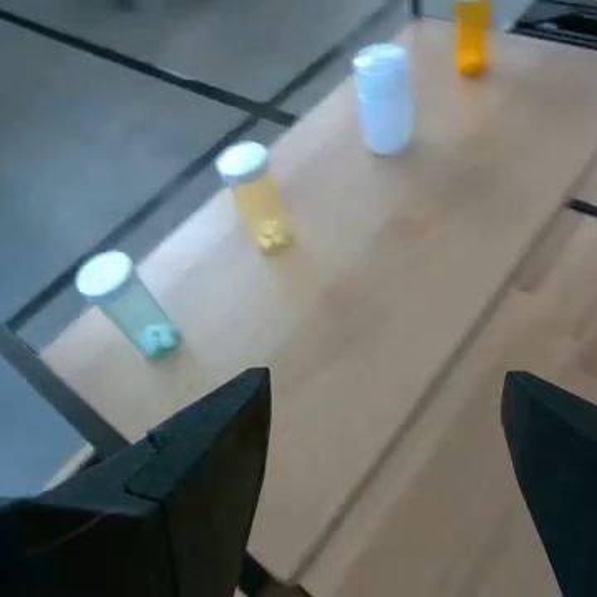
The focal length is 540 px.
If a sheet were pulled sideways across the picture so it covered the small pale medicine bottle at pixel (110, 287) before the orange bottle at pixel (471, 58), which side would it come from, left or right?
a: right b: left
b: left
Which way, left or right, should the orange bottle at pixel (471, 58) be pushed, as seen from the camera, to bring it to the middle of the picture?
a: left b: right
a: left
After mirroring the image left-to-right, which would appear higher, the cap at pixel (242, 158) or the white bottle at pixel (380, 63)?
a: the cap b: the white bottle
b: the white bottle
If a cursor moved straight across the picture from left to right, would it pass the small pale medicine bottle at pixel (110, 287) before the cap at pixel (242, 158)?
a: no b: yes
b: yes
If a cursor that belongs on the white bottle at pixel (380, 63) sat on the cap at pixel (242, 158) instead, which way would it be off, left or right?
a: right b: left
b: left
